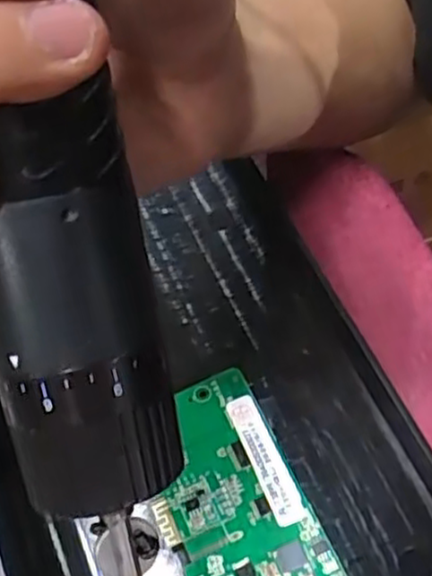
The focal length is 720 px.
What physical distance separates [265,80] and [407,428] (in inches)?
5.19

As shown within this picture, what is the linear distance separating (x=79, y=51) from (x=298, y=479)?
17.7 cm

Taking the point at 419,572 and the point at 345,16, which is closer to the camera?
the point at 419,572

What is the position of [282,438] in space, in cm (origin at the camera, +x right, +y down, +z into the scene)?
(2.5, 5.5, 26.0)

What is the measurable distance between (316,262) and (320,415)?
71 mm

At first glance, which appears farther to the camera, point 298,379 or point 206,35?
point 298,379

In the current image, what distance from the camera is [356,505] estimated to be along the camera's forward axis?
245 millimetres

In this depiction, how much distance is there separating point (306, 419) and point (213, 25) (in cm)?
14.6

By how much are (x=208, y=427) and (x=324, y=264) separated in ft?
0.292

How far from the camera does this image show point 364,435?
0.838 ft

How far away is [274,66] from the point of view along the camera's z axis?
22.9 centimetres

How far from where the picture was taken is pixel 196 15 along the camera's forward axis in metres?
0.170

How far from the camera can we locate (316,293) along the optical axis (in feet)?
0.963

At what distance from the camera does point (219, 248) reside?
0.998 ft

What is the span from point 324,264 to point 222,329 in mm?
53

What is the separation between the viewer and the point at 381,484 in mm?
247

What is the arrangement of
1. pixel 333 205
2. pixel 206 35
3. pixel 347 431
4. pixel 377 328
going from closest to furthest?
pixel 206 35 < pixel 347 431 < pixel 377 328 < pixel 333 205

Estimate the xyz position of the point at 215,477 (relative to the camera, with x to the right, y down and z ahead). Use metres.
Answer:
(0.000, 0.066, 0.250)

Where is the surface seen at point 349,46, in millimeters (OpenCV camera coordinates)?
(55, -99, 293)

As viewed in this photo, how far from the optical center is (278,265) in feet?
0.991

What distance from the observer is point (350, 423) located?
0.849 ft

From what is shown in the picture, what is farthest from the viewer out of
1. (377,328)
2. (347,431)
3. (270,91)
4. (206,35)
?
(377,328)
